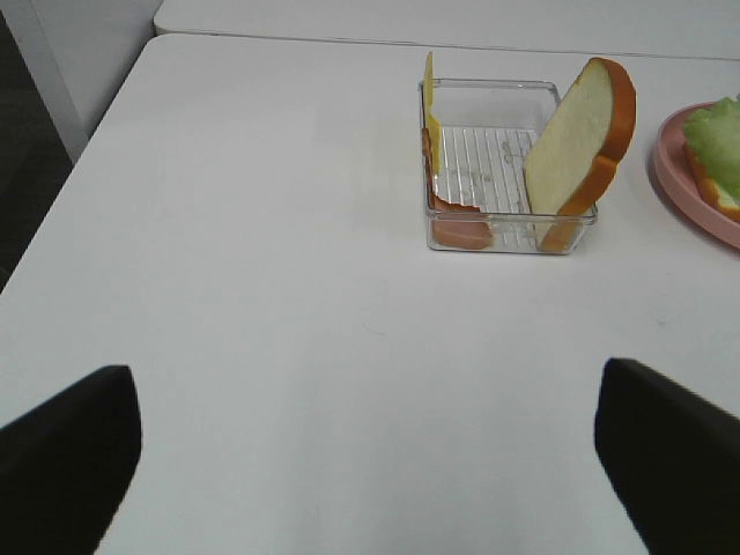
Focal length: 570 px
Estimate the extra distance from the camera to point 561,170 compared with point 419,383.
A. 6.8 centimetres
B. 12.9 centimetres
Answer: A
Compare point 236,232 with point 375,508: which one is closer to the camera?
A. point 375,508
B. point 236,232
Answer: A
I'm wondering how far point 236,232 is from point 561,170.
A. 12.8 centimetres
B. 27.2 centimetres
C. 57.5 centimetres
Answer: B
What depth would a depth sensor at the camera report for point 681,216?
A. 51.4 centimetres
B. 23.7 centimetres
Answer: A
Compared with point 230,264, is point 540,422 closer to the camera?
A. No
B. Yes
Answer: B
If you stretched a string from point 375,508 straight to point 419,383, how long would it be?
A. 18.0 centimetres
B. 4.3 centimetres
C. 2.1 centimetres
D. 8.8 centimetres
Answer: D
